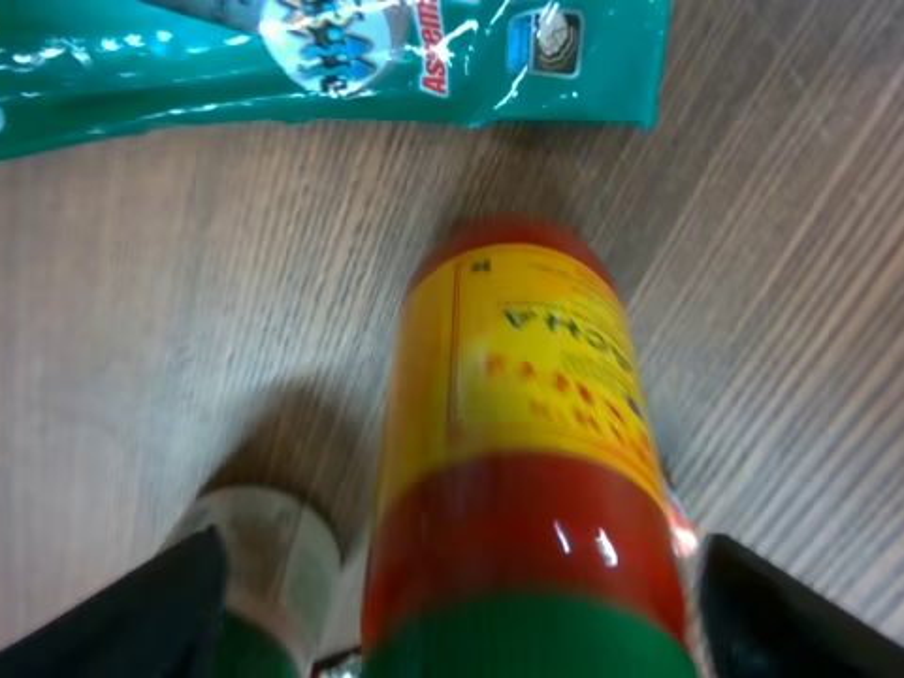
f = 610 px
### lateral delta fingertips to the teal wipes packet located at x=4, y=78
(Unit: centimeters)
12.5 cm to the left.

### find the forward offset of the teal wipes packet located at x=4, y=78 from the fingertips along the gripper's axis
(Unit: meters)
About 0.106 m.

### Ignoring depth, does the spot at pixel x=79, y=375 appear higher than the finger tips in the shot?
Yes.

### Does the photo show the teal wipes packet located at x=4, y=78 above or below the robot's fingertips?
Above.

